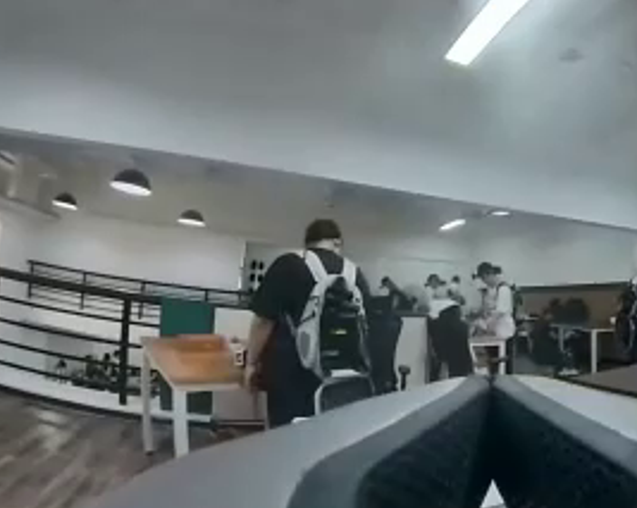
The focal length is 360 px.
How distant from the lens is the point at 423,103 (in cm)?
348.3

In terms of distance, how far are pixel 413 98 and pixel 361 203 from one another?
285.8cm

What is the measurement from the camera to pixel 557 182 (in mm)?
3530

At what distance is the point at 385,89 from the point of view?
136.28 inches

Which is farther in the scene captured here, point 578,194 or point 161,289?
point 161,289

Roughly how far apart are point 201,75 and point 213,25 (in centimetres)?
56.7

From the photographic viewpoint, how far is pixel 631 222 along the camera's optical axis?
359.2cm

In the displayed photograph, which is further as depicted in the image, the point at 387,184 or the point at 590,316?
the point at 590,316

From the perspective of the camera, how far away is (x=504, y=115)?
139.74 inches

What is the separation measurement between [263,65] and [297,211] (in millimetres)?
3409

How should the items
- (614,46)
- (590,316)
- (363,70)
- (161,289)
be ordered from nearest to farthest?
(614,46), (363,70), (590,316), (161,289)

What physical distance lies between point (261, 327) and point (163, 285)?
603.9 cm

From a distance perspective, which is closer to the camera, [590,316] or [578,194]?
[578,194]

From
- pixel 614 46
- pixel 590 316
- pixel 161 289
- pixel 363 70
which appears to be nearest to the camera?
pixel 614 46

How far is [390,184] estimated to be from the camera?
3.368 m

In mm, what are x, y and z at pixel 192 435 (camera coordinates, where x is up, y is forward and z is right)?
(-1382, 2934, -1051)

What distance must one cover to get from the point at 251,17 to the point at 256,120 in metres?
1.137

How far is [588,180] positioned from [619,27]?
215.4cm

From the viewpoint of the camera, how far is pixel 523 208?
11.350ft

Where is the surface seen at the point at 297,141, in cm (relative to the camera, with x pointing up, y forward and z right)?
(99.8, 334.7, -22.8)

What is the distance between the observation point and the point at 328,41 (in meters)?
3.449

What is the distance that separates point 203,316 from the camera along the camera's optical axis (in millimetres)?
3024

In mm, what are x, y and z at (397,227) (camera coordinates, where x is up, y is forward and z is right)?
(439, 6186, 1310)
